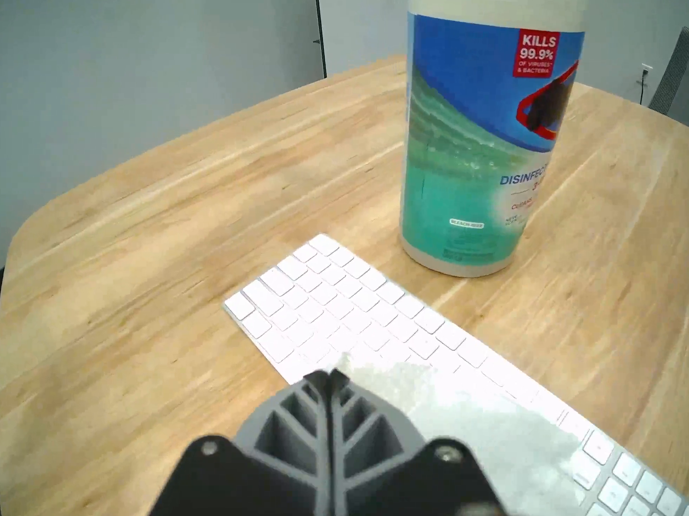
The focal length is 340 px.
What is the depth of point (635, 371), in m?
0.21
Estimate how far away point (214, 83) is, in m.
1.61
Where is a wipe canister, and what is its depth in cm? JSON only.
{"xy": [495, 42], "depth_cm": 15.1}
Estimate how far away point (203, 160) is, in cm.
46.7
